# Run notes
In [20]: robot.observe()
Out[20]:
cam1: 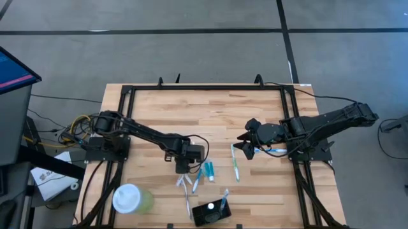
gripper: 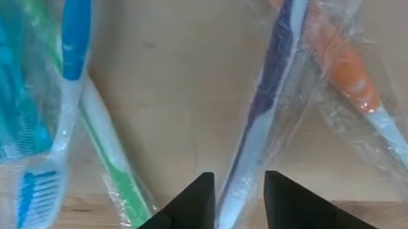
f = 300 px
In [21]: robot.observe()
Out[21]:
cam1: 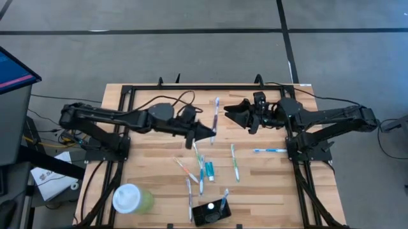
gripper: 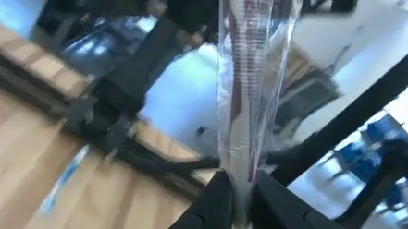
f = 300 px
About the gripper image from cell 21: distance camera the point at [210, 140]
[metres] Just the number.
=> 2.797
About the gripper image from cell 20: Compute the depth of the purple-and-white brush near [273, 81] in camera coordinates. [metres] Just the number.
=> 0.114
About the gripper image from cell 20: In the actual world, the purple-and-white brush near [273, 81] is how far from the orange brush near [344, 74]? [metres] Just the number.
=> 0.026
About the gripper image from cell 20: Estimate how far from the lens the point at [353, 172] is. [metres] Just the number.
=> 0.118
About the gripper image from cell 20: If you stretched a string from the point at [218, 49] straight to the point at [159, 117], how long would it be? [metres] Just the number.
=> 0.037
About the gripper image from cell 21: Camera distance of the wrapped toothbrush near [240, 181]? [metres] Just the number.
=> 0.092
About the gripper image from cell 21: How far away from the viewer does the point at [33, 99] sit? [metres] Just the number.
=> 0.560
